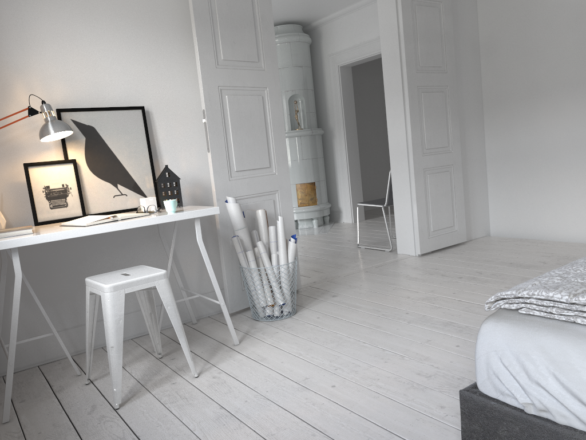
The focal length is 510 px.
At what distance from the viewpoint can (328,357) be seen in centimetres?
250

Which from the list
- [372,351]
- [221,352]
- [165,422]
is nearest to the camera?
[165,422]

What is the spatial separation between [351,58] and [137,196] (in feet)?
14.4

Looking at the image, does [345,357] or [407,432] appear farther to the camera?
[345,357]

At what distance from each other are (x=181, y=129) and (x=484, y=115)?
321 centimetres

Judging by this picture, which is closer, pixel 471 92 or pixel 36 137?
pixel 36 137

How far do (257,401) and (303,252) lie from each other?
321 cm

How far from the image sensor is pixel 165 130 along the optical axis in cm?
319

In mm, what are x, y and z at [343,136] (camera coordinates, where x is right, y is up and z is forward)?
(694, 1116, 6951)

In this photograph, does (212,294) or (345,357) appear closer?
(345,357)

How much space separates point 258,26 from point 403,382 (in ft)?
8.18

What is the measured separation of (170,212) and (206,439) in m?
1.15

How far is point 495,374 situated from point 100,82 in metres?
2.62

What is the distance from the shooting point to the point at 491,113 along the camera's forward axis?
196 inches

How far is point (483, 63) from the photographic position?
497 centimetres

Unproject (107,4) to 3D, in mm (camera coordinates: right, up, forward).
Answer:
(-1083, 1243, 2961)

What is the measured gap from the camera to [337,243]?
18.5 feet

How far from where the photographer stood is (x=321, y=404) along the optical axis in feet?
6.70

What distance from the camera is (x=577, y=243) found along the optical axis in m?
4.41

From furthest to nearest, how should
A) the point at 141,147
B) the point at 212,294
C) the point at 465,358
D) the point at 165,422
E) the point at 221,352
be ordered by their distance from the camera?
the point at 212,294 > the point at 141,147 > the point at 221,352 > the point at 465,358 > the point at 165,422

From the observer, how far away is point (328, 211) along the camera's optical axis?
7123mm

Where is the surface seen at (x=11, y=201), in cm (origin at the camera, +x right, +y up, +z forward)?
(-151, 9, 272)

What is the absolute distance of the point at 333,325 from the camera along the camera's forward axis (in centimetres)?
296
